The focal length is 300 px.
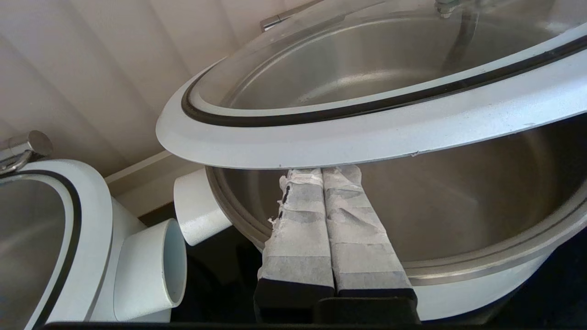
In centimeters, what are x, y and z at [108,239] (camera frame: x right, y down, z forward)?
(-13.8, 5.3, 22.0)

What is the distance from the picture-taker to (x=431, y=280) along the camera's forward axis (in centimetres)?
13.6

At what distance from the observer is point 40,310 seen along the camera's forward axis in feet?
0.613

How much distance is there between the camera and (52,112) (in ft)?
1.193

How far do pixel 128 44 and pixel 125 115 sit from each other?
97mm

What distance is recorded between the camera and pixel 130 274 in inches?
8.83

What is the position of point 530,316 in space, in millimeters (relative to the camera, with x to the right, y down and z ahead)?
(192, 119, 239)

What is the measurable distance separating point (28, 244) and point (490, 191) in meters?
0.518

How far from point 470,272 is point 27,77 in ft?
1.482

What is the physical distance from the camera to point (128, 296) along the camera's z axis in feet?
0.712

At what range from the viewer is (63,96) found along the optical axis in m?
0.356

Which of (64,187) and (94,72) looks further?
(94,72)

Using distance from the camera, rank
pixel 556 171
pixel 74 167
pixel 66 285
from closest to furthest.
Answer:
1. pixel 66 285
2. pixel 556 171
3. pixel 74 167

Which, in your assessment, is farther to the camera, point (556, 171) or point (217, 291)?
point (217, 291)

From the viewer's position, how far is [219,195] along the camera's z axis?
22.5 centimetres

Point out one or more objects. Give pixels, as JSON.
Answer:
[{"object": "pot", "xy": [458, 220]}]

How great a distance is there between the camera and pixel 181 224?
25.3 centimetres

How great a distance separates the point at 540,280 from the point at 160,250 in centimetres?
31.9
